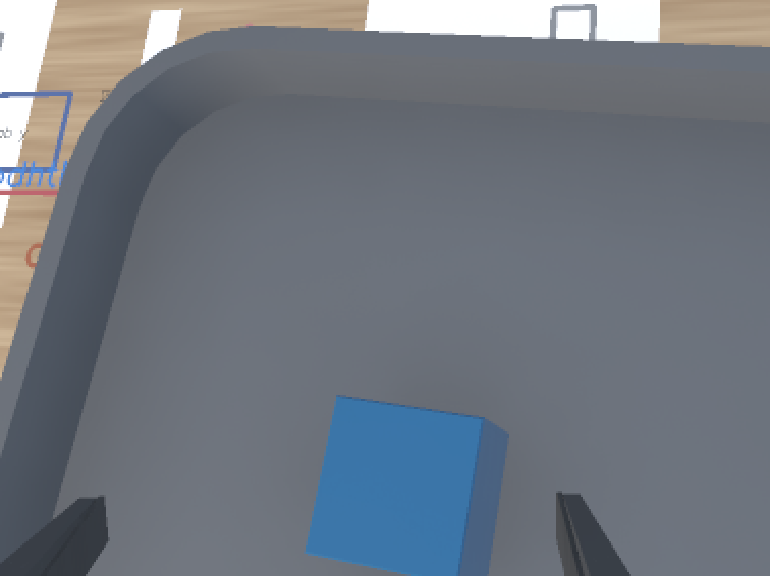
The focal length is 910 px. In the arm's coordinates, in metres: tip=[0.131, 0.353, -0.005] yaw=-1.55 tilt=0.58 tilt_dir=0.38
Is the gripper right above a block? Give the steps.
Block: at (408, 491)
Going straight down, the gripper lands at: (373, 518)
Error right in the picture ≈ 0.007 m
Error up in the picture ≈ 0.006 m
Picture right, in the arm's axes = (cos(yaw), sin(yaw)) = (cos(-1.55), sin(-1.55)) = (0.021, -1.000)
Picture up, in the arm's axes = (-sin(yaw), cos(yaw)) = (1.000, 0.021)
Move = error right × picture right + error up × picture up = 0.007 × (0.021, -1.000) + 0.006 × (1.000, 0.021) = (0.006, -0.007) m
Target = tip + move = (0.131, 0.353) + (0.006, -0.007) = (0.137, 0.346) m
Length of the move = √(0.006² + (-0.007)²) = 0.009 m
Lined up (within 0.02 m)? 0.009 < 0.02, so yes
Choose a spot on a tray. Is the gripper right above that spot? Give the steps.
Tray: at (640, 344)
Going straight down, the gripper lands at: (373, 518)
Error right in the picture ≈ 0.056 m
Error up in the picture ≈ 0.040 m
Picture right, in the arm's axes = (cos(yaw), sin(yaw)) = (cos(-1.55), sin(-1.55)) = (0.021, -1.000)
Picture up, in the arm's axes = (-sin(yaw), cos(yaw)) = (1.000, 0.021)
Move = error right × picture right + error up × picture up = 0.056 × (0.021, -1.000) + 0.040 × (1.000, 0.021) = (0.041, -0.055) m
Target = tip + move = (0.131, 0.353) + (0.041, -0.055) = (0.172, 0.298) m
Length of the move = √(0.041² + (-0.055)²) = 0.069 m
Lined up (within 0.02 m)? 0.069 ≥ 0.02, so no
